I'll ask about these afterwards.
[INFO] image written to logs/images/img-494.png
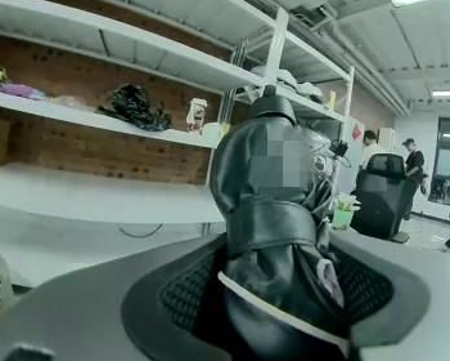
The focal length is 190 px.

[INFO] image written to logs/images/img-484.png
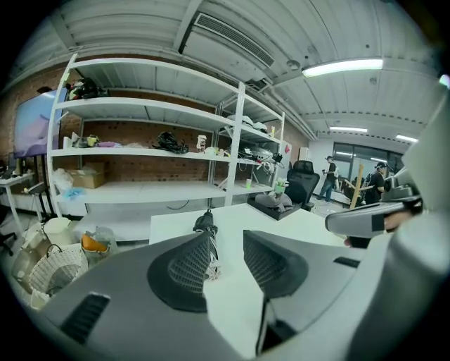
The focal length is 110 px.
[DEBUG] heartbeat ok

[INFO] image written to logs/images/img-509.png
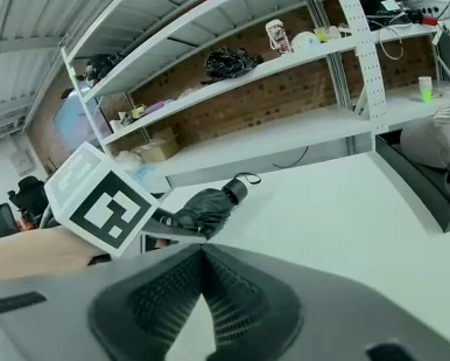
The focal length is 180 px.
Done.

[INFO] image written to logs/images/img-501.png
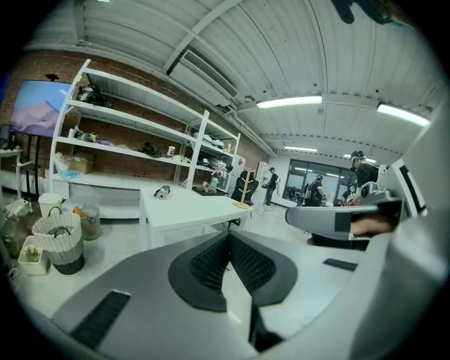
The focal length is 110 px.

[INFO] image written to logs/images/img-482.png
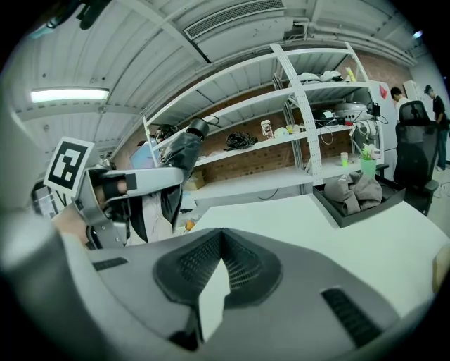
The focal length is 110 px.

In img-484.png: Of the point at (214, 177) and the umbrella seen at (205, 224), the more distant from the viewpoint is the point at (214, 177).
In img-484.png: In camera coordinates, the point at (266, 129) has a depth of 1534 millimetres.
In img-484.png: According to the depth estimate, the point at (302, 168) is 1392 millimetres from the camera.
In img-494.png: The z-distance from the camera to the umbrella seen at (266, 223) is 79 millimetres.
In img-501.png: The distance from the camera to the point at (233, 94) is 1807 millimetres.
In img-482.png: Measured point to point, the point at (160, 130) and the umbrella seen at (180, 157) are 1531 millimetres apart.
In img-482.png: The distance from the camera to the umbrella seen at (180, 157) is 150 millimetres.
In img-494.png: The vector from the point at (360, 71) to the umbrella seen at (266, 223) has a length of 3216 millimetres.
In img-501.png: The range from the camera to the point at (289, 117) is 2384 millimetres.
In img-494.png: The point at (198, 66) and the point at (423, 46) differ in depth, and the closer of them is the point at (198, 66).
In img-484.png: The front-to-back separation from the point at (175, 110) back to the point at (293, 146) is 2475 millimetres.
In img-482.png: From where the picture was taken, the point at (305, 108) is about 698 millimetres away.
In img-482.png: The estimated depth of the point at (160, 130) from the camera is 1280 millimetres.
